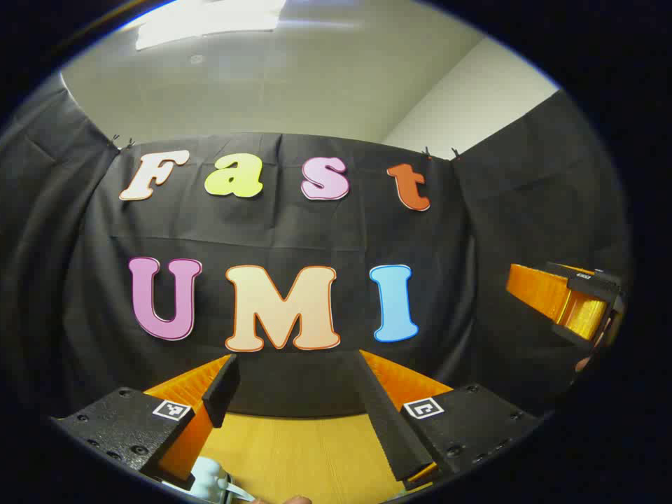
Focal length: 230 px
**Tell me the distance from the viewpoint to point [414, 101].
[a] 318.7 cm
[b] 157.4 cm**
[b]

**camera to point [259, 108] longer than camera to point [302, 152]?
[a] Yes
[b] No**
[a]

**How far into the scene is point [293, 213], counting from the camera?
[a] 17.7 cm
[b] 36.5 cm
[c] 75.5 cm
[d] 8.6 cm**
[c]

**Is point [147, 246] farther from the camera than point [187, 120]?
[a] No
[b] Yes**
[a]

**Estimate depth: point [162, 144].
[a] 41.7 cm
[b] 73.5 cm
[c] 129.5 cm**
[b]

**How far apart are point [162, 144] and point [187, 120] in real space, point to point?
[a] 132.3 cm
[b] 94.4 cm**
[a]

